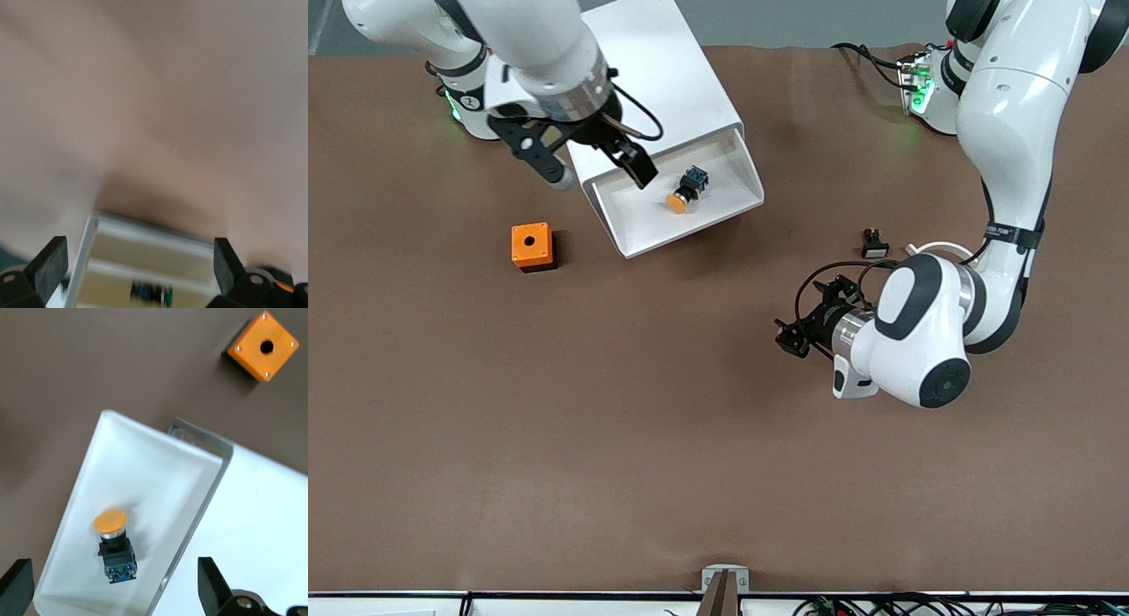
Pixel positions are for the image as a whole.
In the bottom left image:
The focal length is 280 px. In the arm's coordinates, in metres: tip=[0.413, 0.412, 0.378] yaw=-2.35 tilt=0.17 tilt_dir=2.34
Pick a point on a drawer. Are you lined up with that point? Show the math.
Drawer: pixel (76, 502)
Where the gripper would land: (123, 471)
Gap right in the picture ≈ -0.056 m
Gap up in the picture ≈ -0.037 m
Picture right, in the arm's axes = (cos(yaw), sin(yaw)) = (cos(-2.35), sin(-2.35)) = (-0.703, -0.711)
Picture up, in the arm's axes = (-sin(yaw), cos(yaw)) = (0.711, -0.703)
Move = gap right · picture right + gap up · picture up = -0.056 · (-0.703, -0.711) + (-0.037) · (0.711, -0.703) = (0.013, 0.066) m
Goal = tip + move = (0.413, 0.412) + (0.013, 0.066) = (0.426, 0.478) m
Distance to move = √(0.013² + 0.066²) = 0.067 m
Lined up (within 0.02 m)? 0.067 ≥ 0.02, so no
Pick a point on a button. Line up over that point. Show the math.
Button: pixel (114, 544)
Where the gripper would land: (123, 471)
Gap right in the picture ≈ -0.011 m
Gap up in the picture ≈ -0.076 m
Picture right, in the arm's axes = (cos(yaw), sin(yaw)) = (cos(-2.35), sin(-2.35)) = (-0.703, -0.711)
Picture up, in the arm's axes = (-sin(yaw), cos(yaw)) = (0.711, -0.703)
Move = gap right · picture right + gap up · picture up = -0.011 · (-0.703, -0.711) + (-0.076) · (0.711, -0.703) = (-0.046, 0.061) m
Goal = tip + move = (0.413, 0.412) + (-0.046, 0.061) = (0.367, 0.473) m
Distance to move = √((-0.046)² + 0.061²) = 0.076 m
Already lined up (within 0.02 m)? 0.076 ≥ 0.02, so no
